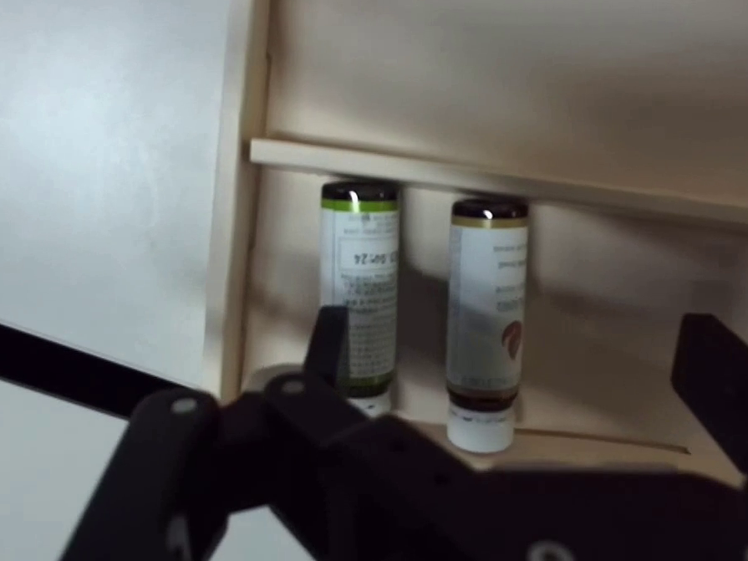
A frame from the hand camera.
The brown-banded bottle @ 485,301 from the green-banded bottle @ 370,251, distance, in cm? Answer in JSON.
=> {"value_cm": 3.8}
